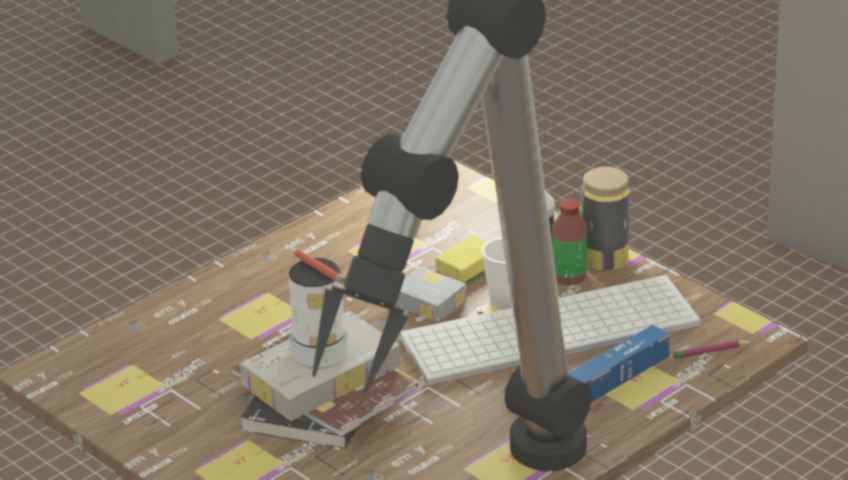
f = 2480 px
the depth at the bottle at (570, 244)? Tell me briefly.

12.5 ft or so.

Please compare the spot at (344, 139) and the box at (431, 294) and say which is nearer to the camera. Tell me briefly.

The box at (431, 294) is closer to the camera.

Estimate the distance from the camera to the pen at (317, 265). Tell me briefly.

11.5 ft or so.

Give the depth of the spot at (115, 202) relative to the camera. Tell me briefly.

The depth is 17.6 ft.

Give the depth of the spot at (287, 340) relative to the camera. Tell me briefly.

Close to 11.8 ft.

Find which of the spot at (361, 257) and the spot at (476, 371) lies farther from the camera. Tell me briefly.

It would be the spot at (476, 371).

